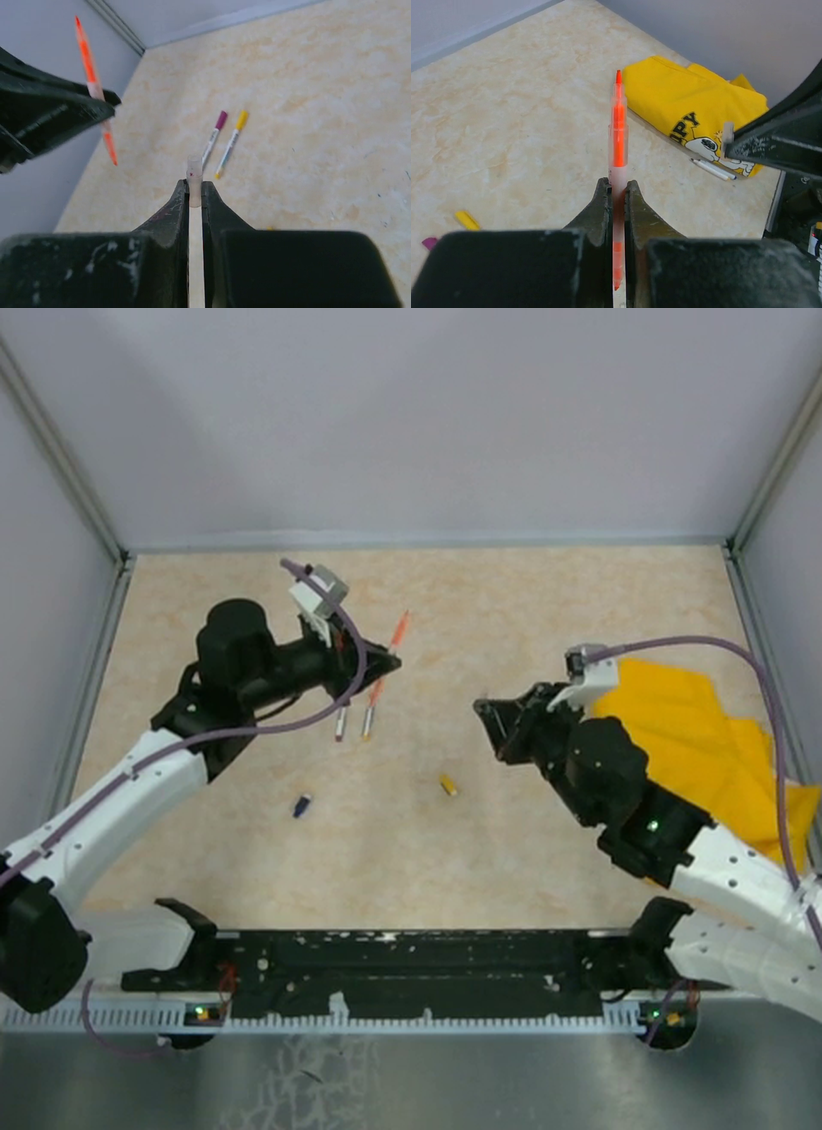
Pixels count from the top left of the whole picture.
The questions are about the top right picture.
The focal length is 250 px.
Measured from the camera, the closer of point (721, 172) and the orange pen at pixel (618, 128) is the orange pen at pixel (618, 128).
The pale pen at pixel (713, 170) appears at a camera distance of fifty-one centimetres.
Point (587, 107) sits fifty-two centimetres from the camera.
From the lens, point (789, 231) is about forty-seven centimetres away.
